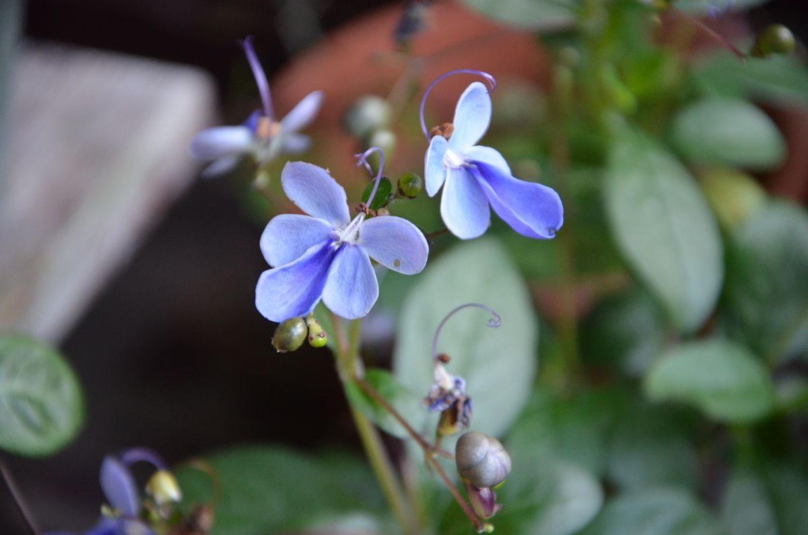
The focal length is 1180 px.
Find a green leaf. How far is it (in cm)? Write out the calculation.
Pixel: (664, 228)
Edges: (625, 134), (703, 320)
Size in the image = √((703 - 625)² + (320 - 134)²) = 202 px
Real size ≈ 4.4 cm
Depth = focal length · real size / size in the image = 1180 · 4.4 / 202 = 25.7 cm
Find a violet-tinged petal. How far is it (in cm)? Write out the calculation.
Pixel: (522, 202)
Edges: (472, 162), (559, 228)
Size in the image = √((559 - 472)² + (228 - 162)²) = 109 px
Real size ≈ 1.6 cm
Depth = focal length · real size / size in the image = 1180 · 1.6 / 109 = 17.3 cm
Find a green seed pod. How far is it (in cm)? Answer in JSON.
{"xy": [481, 459], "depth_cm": 17.7}
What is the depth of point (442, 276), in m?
0.250
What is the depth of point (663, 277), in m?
0.249
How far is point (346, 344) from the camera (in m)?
0.199
